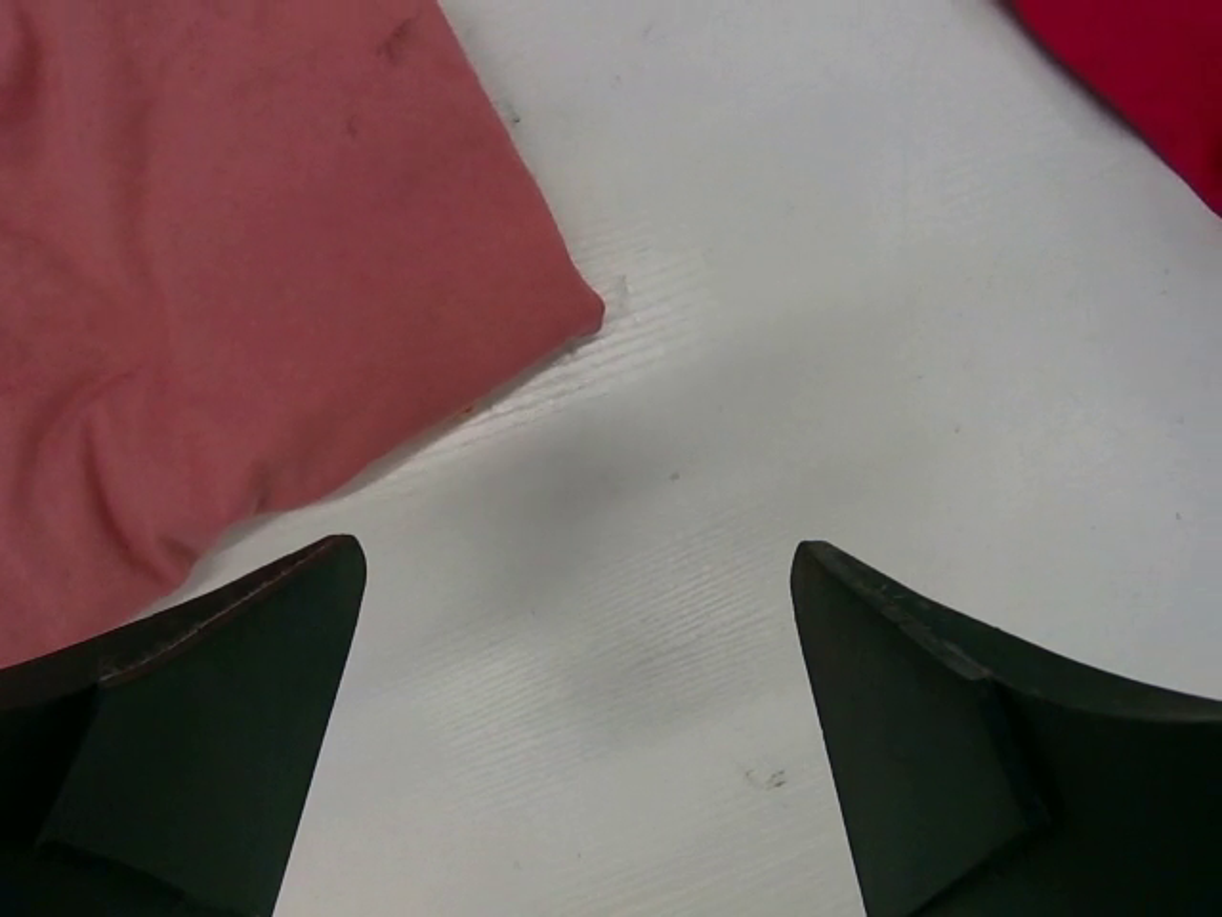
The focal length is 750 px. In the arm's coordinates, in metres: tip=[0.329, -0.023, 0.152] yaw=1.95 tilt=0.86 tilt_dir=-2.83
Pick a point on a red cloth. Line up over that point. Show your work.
Red cloth: pixel (281, 249)
Where the gripper would land: (561, 507)
Gap right in the picture ~ -0.087 m
Gap up in the picture ~ 0.083 m
Picture right, in the arm's axes = (cos(yaw), sin(yaw)) = (cos(1.95), sin(1.95)) = (-0.370, 0.929)
Picture up, in the arm's axes = (-sin(yaw), cos(yaw)) = (-0.929, -0.370)
Move = gap right * picture right + gap up * picture up = -0.087 * (-0.370, 0.929) + 0.083 * (-0.929, -0.370) = (-0.045, -0.112) m
New position = tip + move = (0.329, -0.023) + (-0.045, -0.112) = (0.284, -0.135) m
Distance to move = sqrt((-0.045)**2 + (-0.112)**2) = 0.121 m
Already lined up (within 0.02 m)? 0.121 >= 0.02, so no
